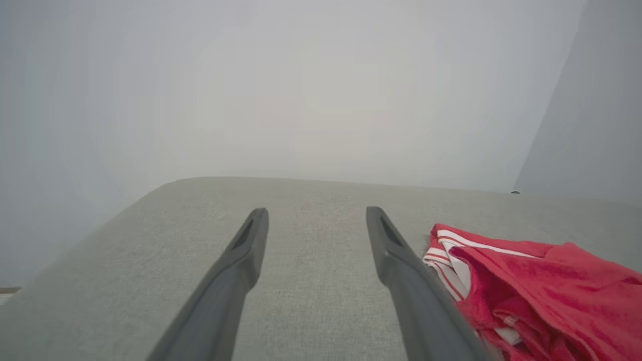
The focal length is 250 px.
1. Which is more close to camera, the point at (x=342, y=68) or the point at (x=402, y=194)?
The point at (x=402, y=194)
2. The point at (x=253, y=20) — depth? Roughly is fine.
20 inches
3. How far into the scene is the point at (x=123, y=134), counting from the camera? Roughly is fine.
25 inches
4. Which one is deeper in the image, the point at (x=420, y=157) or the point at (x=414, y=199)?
The point at (x=420, y=157)
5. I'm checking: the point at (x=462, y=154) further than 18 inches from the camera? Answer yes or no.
Yes
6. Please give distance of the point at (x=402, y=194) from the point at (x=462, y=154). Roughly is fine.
14 inches
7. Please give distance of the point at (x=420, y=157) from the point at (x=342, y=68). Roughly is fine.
12 inches
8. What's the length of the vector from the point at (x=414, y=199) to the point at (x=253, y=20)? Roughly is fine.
19 inches
